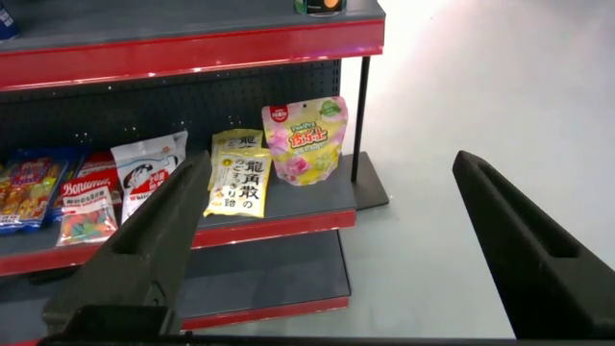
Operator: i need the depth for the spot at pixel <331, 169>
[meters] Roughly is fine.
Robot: I'd say 0.77 meters.
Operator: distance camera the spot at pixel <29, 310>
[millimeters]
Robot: Roughly 991 millimeters.
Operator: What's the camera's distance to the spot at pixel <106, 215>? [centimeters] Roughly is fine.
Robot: 69 centimeters from the camera.
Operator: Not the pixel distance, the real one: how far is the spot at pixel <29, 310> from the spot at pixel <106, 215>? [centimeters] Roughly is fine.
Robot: Just about 63 centimeters.
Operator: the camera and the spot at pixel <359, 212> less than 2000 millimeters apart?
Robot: yes
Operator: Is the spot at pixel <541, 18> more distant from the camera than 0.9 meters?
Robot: yes
